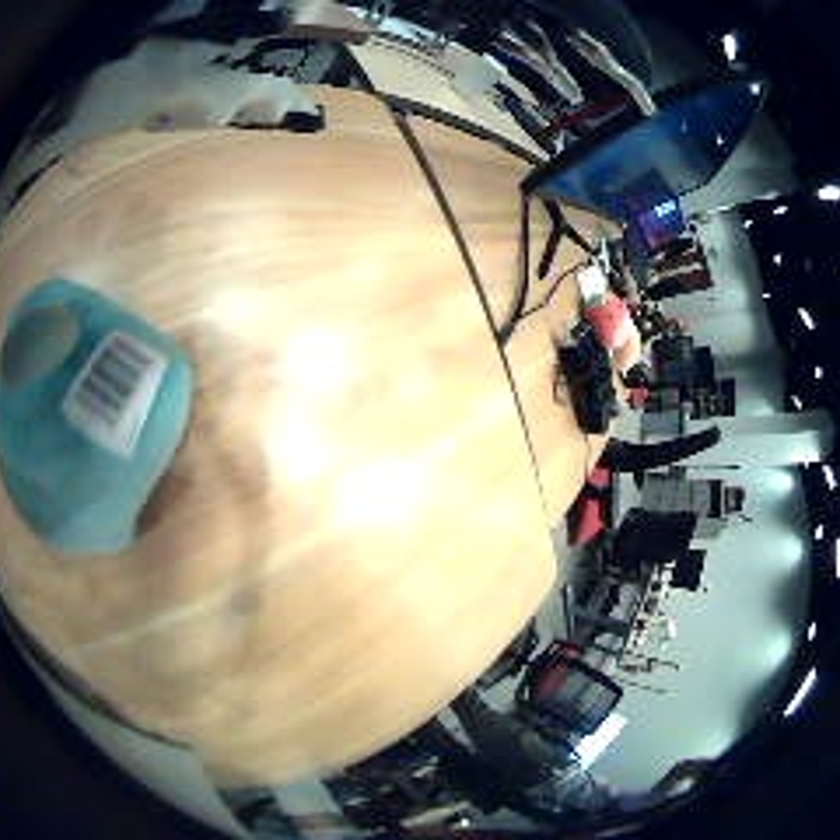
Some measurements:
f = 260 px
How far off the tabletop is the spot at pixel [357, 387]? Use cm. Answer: 0.0 centimetres
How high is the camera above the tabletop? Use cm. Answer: 17.9 centimetres
